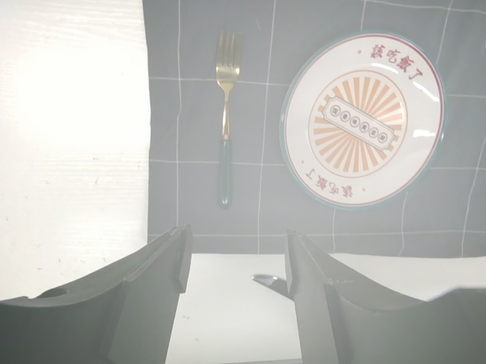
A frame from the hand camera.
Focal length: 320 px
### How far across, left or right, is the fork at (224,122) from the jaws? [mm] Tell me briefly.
Looks like 22 mm left.

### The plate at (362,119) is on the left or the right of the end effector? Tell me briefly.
The answer is right.

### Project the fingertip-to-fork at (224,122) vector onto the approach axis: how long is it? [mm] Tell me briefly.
About 209 mm, forward only.

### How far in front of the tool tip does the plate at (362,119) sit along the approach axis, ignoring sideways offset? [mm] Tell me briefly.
Close to 230 mm.

